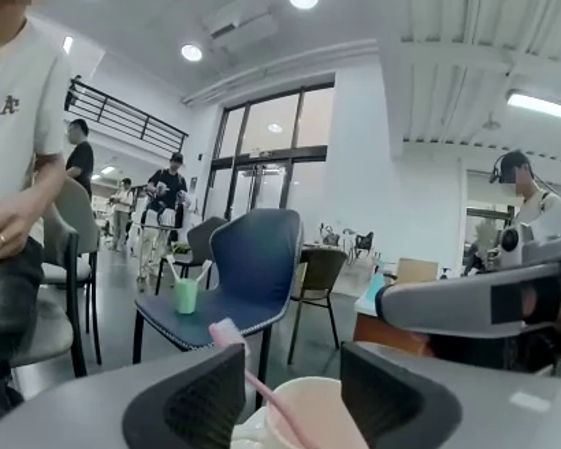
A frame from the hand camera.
viewer distance to the point at (190, 244) - 5.1 feet
depth to the point at (453, 144) - 9.0 feet
nearer to lens (the point at (323, 119) / the point at (431, 214)) - The point at (431, 214)
the point at (386, 307)-the point at (454, 263) closer to camera - The point at (386, 307)
the point at (392, 225) depth from viewpoint - 10.4 feet
measured distance the point at (454, 263) to the point at (323, 119) - 12.7 feet
